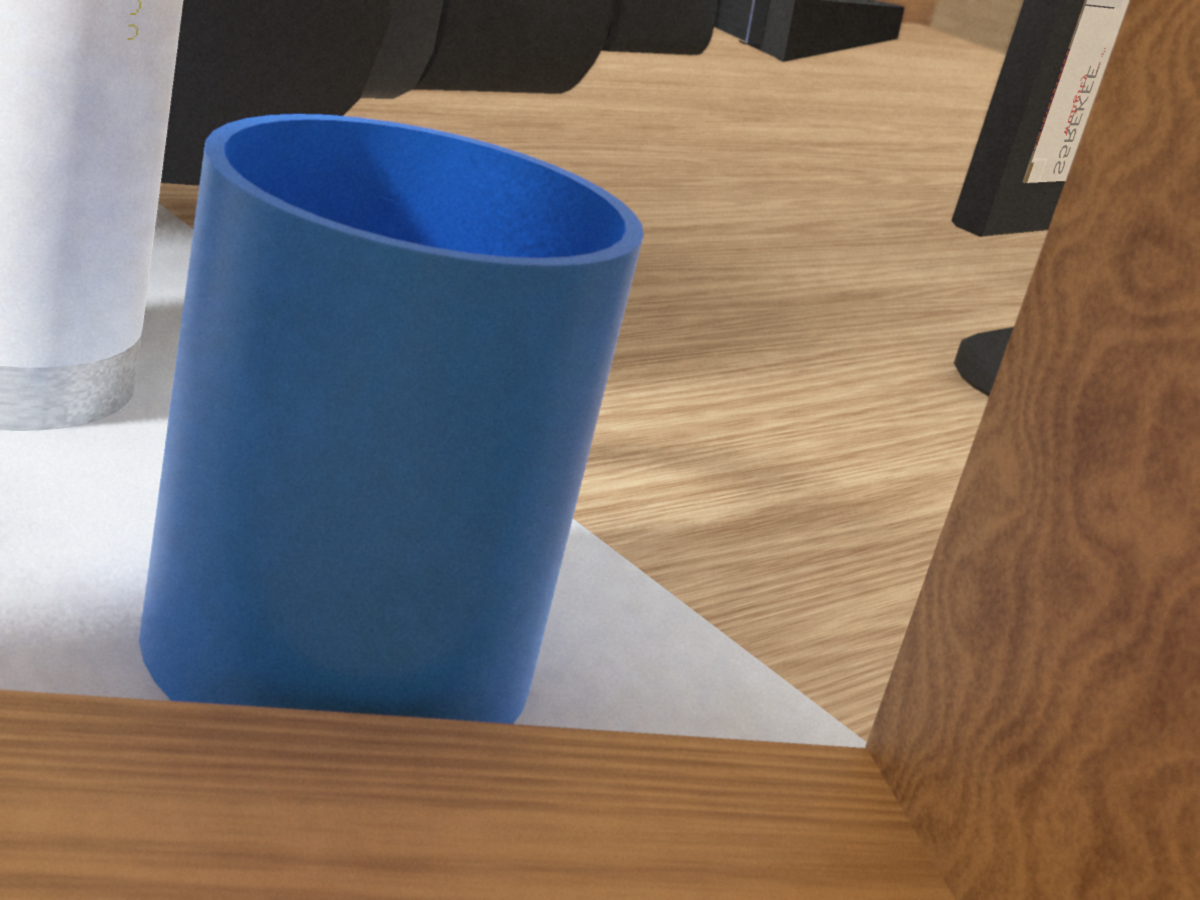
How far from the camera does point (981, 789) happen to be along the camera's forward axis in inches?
9.73

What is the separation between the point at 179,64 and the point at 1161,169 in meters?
0.27

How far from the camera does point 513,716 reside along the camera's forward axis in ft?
0.95

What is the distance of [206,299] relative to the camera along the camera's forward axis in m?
0.25

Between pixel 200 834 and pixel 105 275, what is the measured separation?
0.523 feet

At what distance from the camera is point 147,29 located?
0.33 m

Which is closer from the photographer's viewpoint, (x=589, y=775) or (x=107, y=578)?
(x=589, y=775)

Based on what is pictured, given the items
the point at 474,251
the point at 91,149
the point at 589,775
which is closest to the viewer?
the point at 589,775

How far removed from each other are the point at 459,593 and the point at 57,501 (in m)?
0.11

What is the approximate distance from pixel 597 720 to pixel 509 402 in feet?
0.26

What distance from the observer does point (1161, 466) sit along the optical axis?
21.4cm

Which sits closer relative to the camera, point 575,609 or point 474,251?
point 474,251

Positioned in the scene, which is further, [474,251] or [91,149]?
[91,149]

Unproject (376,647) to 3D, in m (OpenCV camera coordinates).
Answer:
(-0.036, 0.031, 0.261)

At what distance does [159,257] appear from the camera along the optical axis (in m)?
0.46

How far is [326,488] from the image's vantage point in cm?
24.9

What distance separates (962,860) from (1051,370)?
7.6 centimetres

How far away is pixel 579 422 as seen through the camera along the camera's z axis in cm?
26.5

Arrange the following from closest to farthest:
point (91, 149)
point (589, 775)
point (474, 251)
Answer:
point (589, 775) < point (474, 251) < point (91, 149)

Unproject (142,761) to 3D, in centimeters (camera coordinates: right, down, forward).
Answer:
(-6.6, 4.5, 23.6)

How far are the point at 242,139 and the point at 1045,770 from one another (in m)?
0.16

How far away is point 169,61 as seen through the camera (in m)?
0.34

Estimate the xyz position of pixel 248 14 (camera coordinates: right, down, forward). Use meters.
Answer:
(-0.088, -0.109, 0.408)
